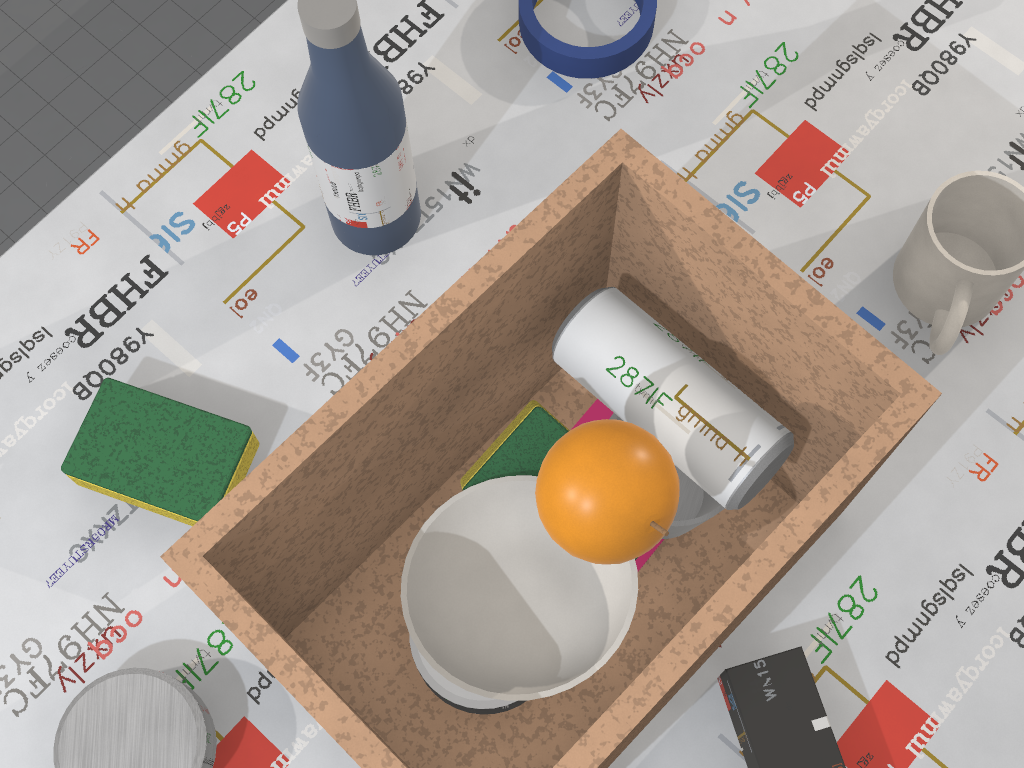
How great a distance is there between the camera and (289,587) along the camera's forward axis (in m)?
0.74

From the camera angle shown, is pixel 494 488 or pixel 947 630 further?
pixel 947 630

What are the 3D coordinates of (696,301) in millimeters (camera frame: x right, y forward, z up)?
(98, 727, 44)

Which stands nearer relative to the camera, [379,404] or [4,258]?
[379,404]

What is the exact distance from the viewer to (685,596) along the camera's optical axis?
815mm

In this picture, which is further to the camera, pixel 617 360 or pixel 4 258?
pixel 4 258

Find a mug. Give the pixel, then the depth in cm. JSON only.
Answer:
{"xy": [973, 237], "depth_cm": 88.8}

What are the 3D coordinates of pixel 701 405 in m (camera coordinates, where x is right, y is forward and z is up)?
(0.098, 0.711, -0.011)

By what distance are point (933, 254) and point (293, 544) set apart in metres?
0.41

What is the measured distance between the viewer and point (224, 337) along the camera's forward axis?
879 millimetres

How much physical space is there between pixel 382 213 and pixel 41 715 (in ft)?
1.18

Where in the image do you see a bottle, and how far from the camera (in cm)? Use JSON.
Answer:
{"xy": [356, 132], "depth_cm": 76.0}

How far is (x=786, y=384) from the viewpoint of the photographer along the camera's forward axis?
0.72 metres

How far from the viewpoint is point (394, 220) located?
0.86 metres

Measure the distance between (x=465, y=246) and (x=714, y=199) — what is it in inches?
6.62

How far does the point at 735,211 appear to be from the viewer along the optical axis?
35.65 inches

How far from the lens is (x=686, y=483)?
0.83m

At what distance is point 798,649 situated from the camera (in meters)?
0.77

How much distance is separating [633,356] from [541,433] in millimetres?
66
